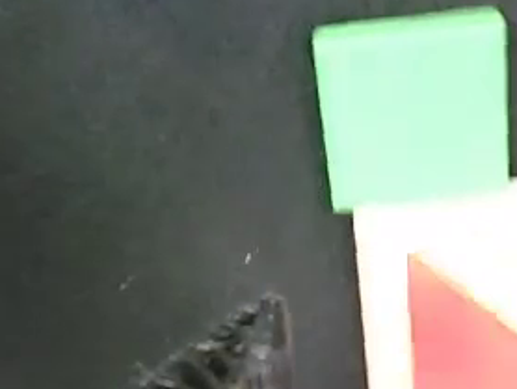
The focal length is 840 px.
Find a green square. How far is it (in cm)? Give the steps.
Location: (411, 107)
Edge pixels: (320, 120), (508, 98)
Apparent size = √((508 - 320)² + (120 - 98)²) = 189 px
Actual size ≈ 3.8 cm
Depth = focal length · actual size / apparent size = 840 · 3.8 / 189 = 16.9 cm
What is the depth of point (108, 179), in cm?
18.5
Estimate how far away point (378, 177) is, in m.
0.175
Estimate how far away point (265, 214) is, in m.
0.189
